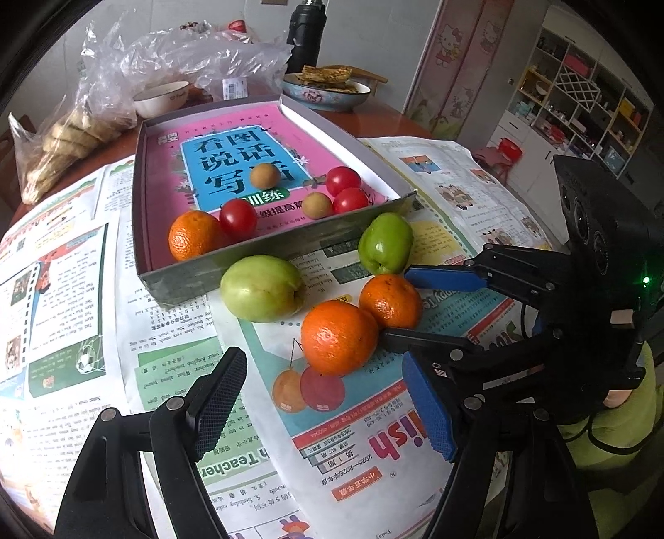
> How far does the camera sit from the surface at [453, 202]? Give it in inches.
~11.6in
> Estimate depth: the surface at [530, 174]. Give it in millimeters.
~1998mm
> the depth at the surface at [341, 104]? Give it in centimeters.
~38.9cm
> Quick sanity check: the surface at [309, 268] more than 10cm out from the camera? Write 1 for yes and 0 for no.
1
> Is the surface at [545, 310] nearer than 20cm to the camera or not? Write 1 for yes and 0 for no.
1
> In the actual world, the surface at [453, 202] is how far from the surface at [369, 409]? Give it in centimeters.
~27.6cm
